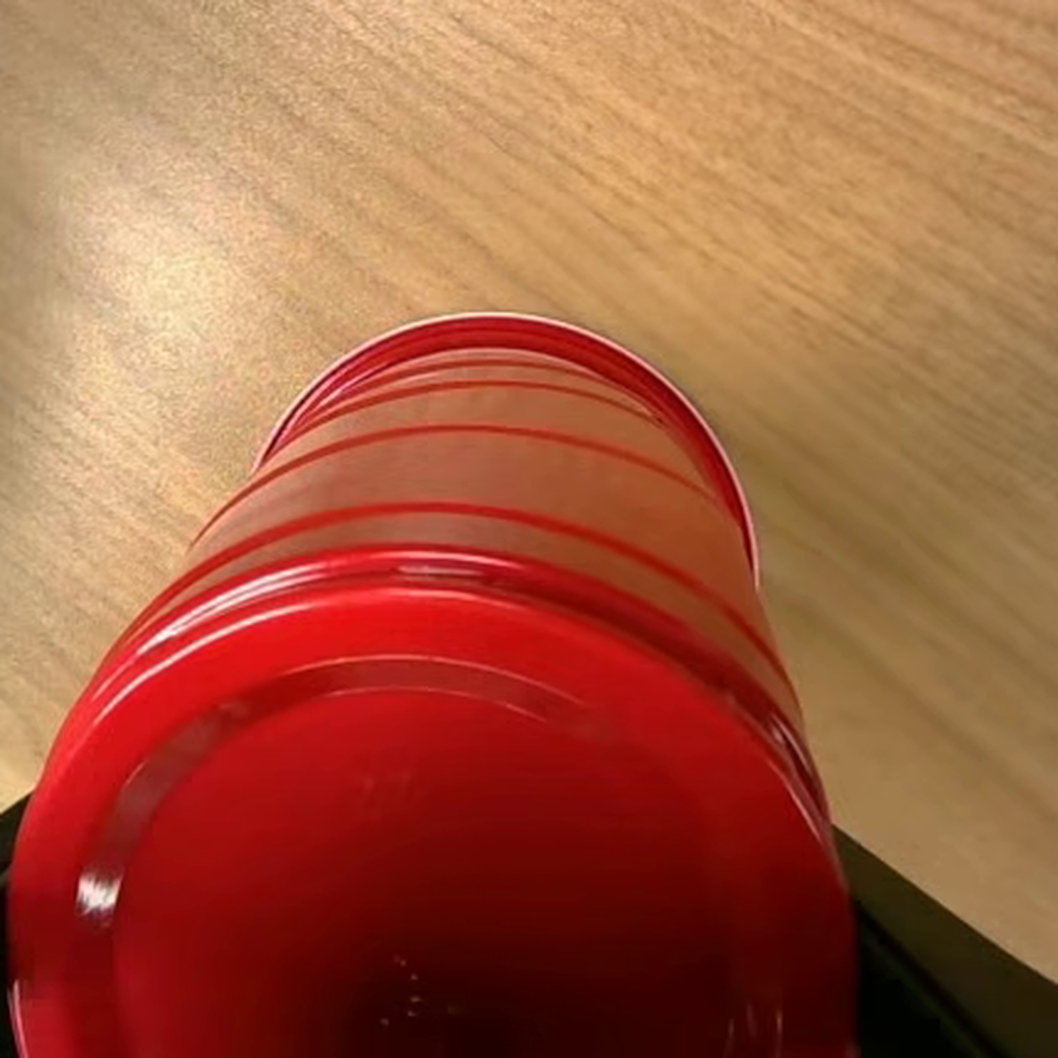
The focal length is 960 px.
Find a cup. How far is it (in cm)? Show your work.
Position in the image: (453, 813)
Opposite edges: (89, 686), (791, 686)
Apparent size = 791 - 89 = 702 px
Real size ~ 5.4 cm
Distance from the camera = focal length * real size / apparent size = 960 * 5.4 / 702 = 7.4 cm
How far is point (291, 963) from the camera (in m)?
0.071
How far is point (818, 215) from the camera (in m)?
0.165
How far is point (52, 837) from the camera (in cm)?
7.1
